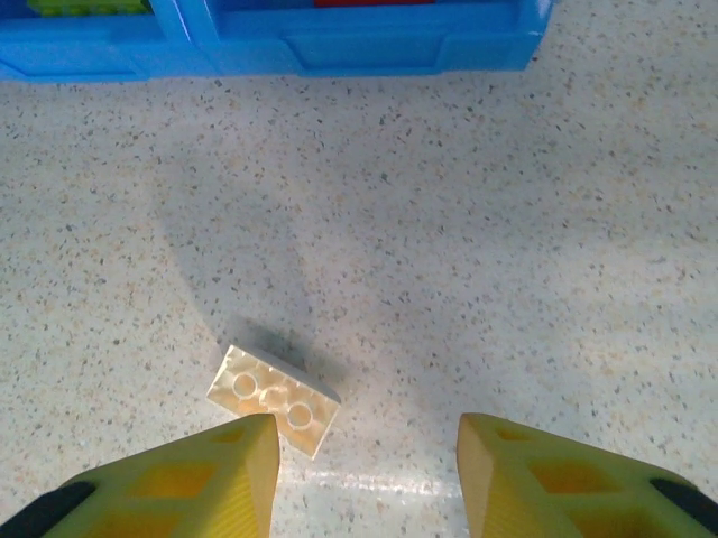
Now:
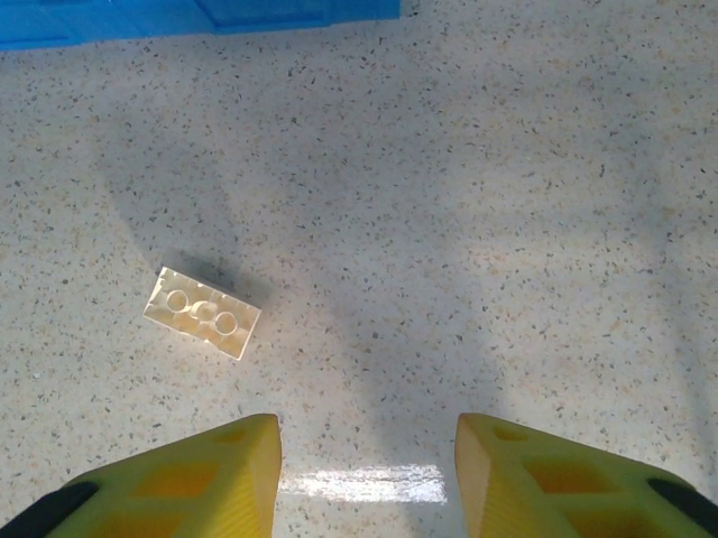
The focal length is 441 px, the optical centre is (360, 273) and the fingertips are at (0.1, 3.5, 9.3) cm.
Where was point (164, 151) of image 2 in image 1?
[232, 203]
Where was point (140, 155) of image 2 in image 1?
[205, 205]
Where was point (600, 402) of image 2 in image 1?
out of view
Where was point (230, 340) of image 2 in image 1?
[303, 433]
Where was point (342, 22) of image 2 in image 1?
[455, 71]
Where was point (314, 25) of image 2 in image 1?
[421, 72]
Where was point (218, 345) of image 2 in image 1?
[288, 437]
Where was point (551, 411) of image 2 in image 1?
out of view
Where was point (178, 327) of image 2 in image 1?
[242, 411]
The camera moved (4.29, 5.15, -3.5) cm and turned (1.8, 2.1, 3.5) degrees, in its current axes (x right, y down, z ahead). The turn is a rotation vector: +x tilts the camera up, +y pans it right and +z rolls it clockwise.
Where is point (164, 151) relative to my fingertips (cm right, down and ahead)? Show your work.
In image 1: (232, 203)
Lens distortion: small
With the camera's turn undone = (232, 203) rotated by (-1.8, -2.1, -3.5) degrees = (211, 225)
Disparity in y = 225 − 151 = 74 px
Pixels from centre = 225 − 273 = -48 px
Depth = (focal length × move down − pixels from centre × move ahead) / disparity = (441 × 5.15 − (-48) × (-3.5)) / 74 = (2271.15 − 168) / 74 = 2103.15 / 74 = 28.4 cm
Right of the camera ≈ -12.8 cm
Down from the camera ≈ -7.9 cm
Offset = (right, down, depth) − fingertips = (-12.8, -7.9, 28.4) − (0.1, 3.5, 9.3) = (-12.9, -11.4, 19.1) cm
Between the fingers? no
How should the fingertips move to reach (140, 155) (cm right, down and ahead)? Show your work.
In image 1: (205, 205)
Lens distortion: small
With the camera's turn undone = (205, 205) rotated by (-1.8, -2.1, -3.5) degrees = (184, 228)
Disparity in y = 228 − 155 = 73 px
Pixels from centre = 228 − 273 = -45 px
Depth = (focal length × move down − pixels from centre × move ahead) / disparity = (441 × 5.15 − (-45) × (-3.5)) / 73 = (2271.15 − 157.5) / 73 = 2113.65 / 73 = 29.0 cm
Right of the camera ≈ -14.7 cm
Down from the camera ≈ -7.8 cm
Offset = (right, down, depth) − fingertips = (-14.7, -7.8, 29.0) − (0.1, 3.5, 9.3) = (-14.8, -11.3, 19.7) cm
Between the fingers? no
